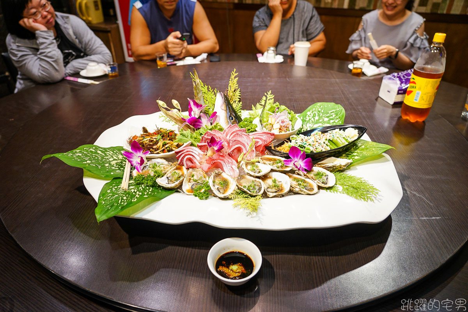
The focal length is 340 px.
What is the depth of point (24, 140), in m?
1.040
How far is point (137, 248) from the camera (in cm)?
67.9
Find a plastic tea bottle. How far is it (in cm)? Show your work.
Position in the image: (425, 81)
Endpoints: (411, 121), (442, 32)
Apparent size = √((442 - 411)² + (121 - 32)²) = 94 px
Physical size ≈ 29.5 cm
Depth = focal length · physical size / apparent size = 340 · 29.5 / 94 = 106.7 cm
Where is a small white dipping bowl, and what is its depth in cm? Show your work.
Position in the image: (234, 247)
Endpoints: (208, 257), (261, 257)
Apparent size = 261 - 208 = 53 px
Physical size ≈ 10.2 cm
Depth = focal length · physical size / apparent size = 340 · 10.2 / 53 = 65.4 cm
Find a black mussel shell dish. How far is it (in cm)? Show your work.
Position in the image: (325, 152)
Endpoints: (272, 153), (364, 133)
Apparent size = √((364 - 272)² + (153 - 133)²) = 94 px
Physical size ≈ 23.1 cm
Depth = focal length · physical size / apparent size = 340 · 23.1 / 94 = 83.6 cm
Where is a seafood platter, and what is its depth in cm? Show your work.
Position in the image: (239, 165)
Endpoints: (42, 159), (393, 171)
Apparent size = √((393 - 42)² + (171 - 159)²) = 351 px
Physical size ≈ 81.9 cm
Depth = focal length · physical size / apparent size = 340 · 81.9 / 351 = 79.3 cm
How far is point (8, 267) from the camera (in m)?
0.703
